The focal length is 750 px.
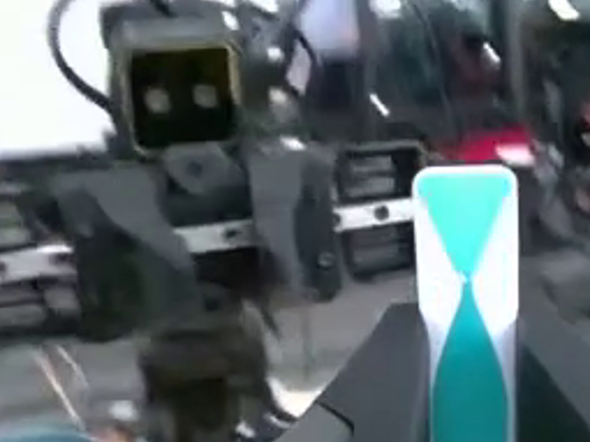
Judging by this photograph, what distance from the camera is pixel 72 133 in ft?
10.430

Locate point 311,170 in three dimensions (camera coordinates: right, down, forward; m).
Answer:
(0.008, -0.020, 0.293)

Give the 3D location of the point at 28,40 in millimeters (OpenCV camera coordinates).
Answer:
(-1027, -713, 3103)

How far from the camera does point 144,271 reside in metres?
0.247

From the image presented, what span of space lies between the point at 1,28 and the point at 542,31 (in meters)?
2.353

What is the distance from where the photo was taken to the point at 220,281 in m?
0.298

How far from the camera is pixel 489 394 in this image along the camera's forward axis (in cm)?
9.3

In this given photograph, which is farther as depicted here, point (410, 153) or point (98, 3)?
point (98, 3)

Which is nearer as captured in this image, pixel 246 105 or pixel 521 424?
pixel 521 424

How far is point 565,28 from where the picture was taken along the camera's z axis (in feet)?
11.364

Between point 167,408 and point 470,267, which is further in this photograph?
point 167,408

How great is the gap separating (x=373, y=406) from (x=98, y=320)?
21.2 centimetres

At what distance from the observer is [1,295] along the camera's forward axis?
28.6cm

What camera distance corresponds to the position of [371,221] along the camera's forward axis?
315mm

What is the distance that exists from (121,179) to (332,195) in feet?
0.263

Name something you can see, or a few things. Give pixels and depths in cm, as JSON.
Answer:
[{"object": "teal-handled utensil", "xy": [466, 369], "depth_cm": 9.3}]

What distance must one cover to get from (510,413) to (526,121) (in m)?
2.789

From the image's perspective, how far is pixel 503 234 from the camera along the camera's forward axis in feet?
0.308
